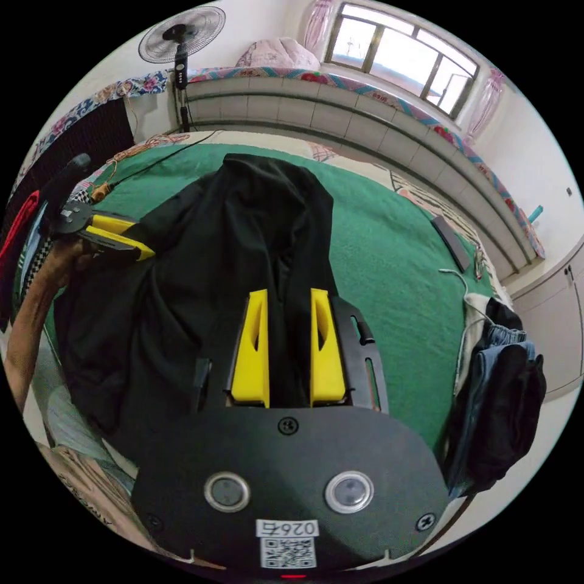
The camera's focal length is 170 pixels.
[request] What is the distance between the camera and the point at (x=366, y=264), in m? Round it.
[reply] Depth: 0.28 m.
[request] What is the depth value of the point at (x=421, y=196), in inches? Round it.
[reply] Roughly 19 in from the viewpoint.
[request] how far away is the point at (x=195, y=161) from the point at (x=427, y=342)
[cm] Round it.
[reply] That's roughly 73 cm.
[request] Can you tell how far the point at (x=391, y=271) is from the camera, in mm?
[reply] It's 289 mm away.
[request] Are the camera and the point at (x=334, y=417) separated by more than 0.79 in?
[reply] Yes
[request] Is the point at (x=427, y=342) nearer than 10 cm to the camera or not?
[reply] No
